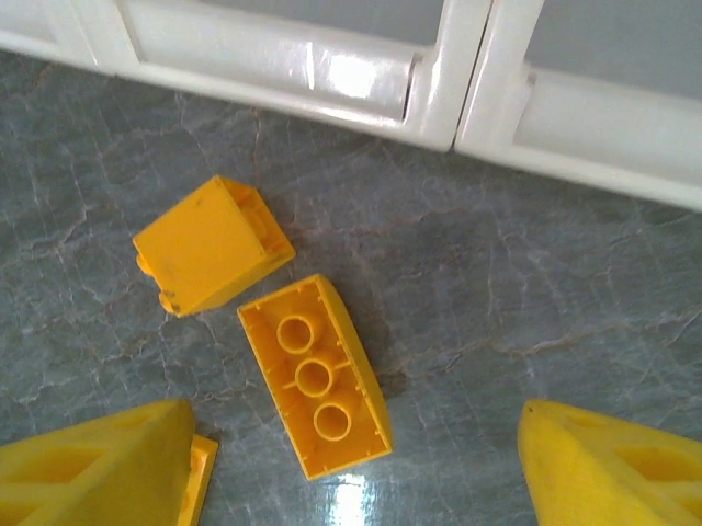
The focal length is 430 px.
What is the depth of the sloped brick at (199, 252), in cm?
15.3
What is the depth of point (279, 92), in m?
0.133
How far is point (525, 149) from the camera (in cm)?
12.0
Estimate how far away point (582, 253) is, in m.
0.150
